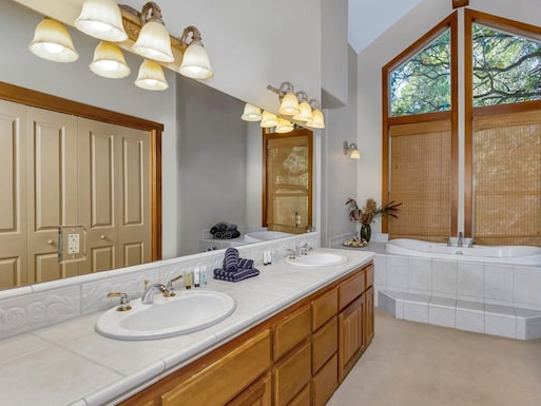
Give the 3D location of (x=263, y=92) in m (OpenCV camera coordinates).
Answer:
(-0.05, -0.80, 2.42)

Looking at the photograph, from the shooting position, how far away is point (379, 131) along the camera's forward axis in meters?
4.87

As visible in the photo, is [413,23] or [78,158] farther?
[413,23]

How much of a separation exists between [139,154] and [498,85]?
453cm

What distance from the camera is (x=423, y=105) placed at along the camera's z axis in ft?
15.1

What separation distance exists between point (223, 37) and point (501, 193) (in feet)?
12.7

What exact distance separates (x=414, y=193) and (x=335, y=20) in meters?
2.54

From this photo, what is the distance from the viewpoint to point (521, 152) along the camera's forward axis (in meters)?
3.92

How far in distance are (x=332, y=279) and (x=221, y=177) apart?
3.00 ft

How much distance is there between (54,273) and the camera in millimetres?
1243

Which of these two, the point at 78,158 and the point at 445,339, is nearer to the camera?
the point at 78,158

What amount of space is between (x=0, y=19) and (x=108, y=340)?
1076 mm

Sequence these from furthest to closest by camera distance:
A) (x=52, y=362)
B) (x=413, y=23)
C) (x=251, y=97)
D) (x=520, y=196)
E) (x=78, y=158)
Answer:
(x=413, y=23) → (x=520, y=196) → (x=251, y=97) → (x=78, y=158) → (x=52, y=362)

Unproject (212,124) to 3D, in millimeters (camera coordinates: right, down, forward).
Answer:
(-343, -469, 2026)

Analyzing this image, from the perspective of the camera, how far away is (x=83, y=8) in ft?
3.87

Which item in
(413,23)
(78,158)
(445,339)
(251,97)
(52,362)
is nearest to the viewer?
(52,362)

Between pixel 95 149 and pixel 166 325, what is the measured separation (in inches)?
29.5

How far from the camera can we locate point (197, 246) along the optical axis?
1.86 metres

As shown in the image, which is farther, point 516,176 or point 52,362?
point 516,176

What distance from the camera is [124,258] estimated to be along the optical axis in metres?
1.49

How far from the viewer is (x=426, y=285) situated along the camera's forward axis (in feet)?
11.4

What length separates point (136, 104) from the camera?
5.09 ft

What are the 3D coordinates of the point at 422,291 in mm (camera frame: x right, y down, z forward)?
(1636, 951, 3478)
